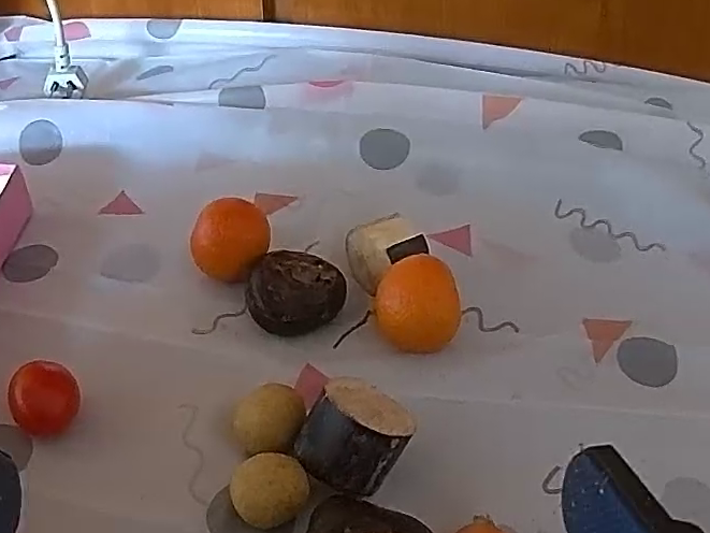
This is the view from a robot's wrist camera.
Q1. Along the horizontal axis of the image, is the pale chunk located at x=386, y=247 left or right of the red tomato located at x=44, y=398?
A. right
B. left
A1. A.

Q2. Relative position in the image: is the red tomato located at x=44, y=398 right or left of the cut dark chunk located at x=356, y=433?
A. right
B. left
A2. B.

Q3. With respect to the pale chunk located at x=386, y=247, does the cut dark chunk located at x=356, y=433 appear down or up in the frame?
A. up
B. down
A3. B.

Q4. Please state whether the red tomato located at x=44, y=398 is down or up from the pale chunk located at x=386, y=247 in the image frame.
A. up
B. down
A4. B.

Q5. Considering the gripper fingers open to 16 millimeters, is the cut dark chunk located at x=356, y=433 narrow enough to fit between them?
A. Yes
B. No
A5. B.

